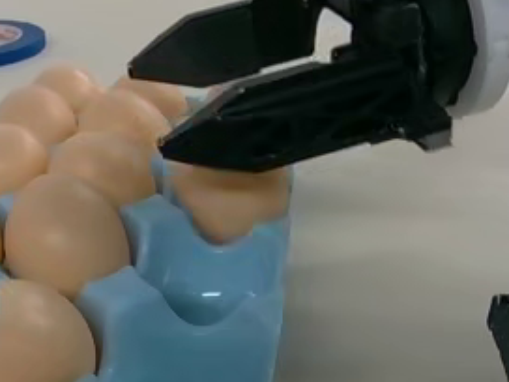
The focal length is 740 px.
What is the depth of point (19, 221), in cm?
22.1
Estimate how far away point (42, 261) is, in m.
0.217
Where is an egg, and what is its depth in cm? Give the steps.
Position in the image: (66, 233)
Edges: (9, 213), (130, 260)
Apparent size = √((130 - 9)² + (260 - 213)²) = 130 px
Actual size ≈ 3.9 cm
Distance from the camera = focal length × actual size / apparent size = 740 × 3.9 / 130 = 22.2 cm
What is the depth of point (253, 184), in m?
0.244
